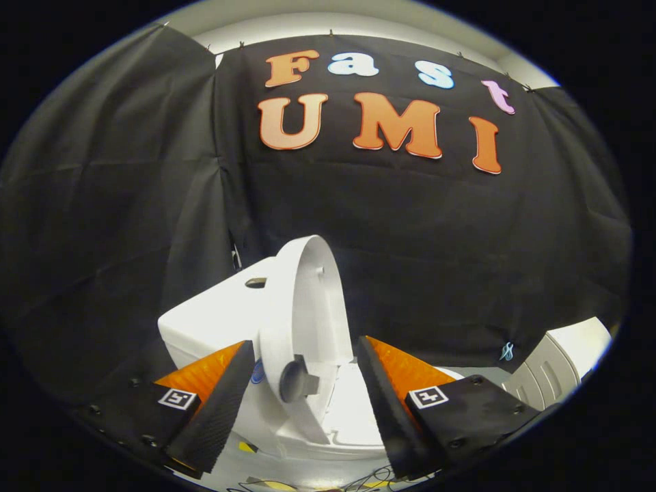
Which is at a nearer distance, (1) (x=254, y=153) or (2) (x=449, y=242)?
(2) (x=449, y=242)

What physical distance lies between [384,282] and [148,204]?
1172 millimetres

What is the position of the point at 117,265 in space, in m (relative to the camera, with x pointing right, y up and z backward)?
(-0.807, -0.075, -0.574)

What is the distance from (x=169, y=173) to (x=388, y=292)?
49.48 inches

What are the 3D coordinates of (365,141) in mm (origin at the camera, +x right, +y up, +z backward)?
(183, 563, -933)

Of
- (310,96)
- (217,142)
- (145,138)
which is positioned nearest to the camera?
(145,138)

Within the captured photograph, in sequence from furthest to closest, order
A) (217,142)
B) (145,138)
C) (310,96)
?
1. (217,142)
2. (310,96)
3. (145,138)

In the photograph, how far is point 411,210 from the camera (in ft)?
3.181

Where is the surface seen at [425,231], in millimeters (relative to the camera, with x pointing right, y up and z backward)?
(456, 78, -977)

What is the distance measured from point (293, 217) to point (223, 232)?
1.228 feet

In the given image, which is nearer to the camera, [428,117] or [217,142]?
[428,117]

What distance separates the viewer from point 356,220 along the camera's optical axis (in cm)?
103.6

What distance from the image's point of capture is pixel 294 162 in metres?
1.032

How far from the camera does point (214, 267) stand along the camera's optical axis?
1014 millimetres

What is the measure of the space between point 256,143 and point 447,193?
3.321 ft

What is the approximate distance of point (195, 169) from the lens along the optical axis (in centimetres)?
93.1

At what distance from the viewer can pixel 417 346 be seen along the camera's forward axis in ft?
3.628

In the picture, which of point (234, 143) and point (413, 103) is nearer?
point (413, 103)

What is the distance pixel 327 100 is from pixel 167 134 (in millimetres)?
818

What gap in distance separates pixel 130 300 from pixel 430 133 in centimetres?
157.3

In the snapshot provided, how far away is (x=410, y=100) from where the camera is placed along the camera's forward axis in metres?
0.829

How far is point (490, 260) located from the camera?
93.0 centimetres

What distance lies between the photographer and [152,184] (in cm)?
71.3
